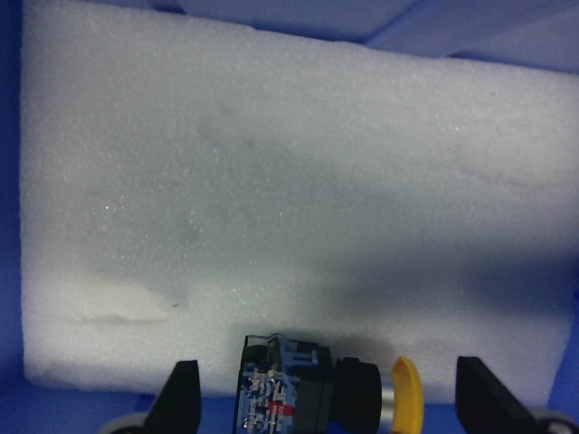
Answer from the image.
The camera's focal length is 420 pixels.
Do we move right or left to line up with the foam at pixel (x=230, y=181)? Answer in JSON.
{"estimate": "left"}

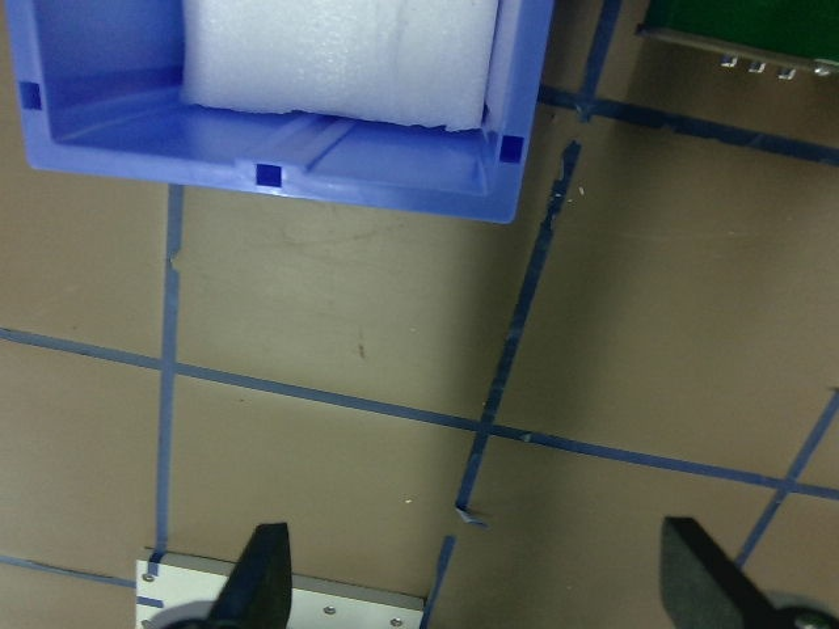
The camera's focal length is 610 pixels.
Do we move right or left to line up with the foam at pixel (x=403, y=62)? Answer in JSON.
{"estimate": "left"}

